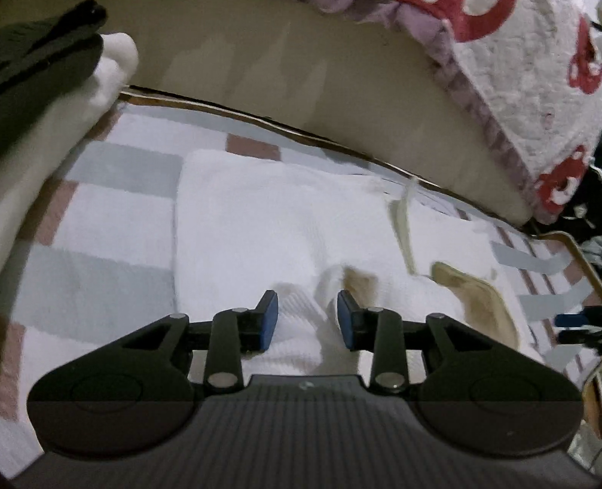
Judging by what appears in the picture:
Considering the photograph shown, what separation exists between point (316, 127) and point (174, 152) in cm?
21.9

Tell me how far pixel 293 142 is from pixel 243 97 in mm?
96

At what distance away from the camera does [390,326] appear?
9.1 cm

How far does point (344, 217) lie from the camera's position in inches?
11.67

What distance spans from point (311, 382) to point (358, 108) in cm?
39.7

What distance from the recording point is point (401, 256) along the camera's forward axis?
0.976 ft

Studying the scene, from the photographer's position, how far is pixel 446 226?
40.0 cm

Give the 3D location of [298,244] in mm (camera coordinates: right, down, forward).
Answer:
(-2, 0, 243)

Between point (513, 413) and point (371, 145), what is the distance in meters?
0.433

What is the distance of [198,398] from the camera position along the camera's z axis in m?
0.057

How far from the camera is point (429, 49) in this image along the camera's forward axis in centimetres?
25.6

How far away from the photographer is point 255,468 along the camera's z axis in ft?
0.126

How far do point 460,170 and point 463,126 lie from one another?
3.78 inches

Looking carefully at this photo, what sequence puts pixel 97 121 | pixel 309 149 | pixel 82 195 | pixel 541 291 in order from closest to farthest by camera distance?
pixel 82 195, pixel 97 121, pixel 309 149, pixel 541 291

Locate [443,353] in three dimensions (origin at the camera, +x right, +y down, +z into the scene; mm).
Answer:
(40, 31, 70)

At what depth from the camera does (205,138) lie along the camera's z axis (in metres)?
0.291

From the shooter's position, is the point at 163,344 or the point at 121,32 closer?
the point at 163,344

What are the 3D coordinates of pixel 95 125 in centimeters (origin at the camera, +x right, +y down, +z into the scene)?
(-22.3, -12.6, 22.9)

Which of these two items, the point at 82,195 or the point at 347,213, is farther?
the point at 347,213

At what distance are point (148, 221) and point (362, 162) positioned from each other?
1.080ft

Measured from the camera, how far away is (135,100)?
0.936ft

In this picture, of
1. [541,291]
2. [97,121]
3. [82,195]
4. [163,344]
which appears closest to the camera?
[163,344]

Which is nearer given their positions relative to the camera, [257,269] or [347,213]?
[257,269]
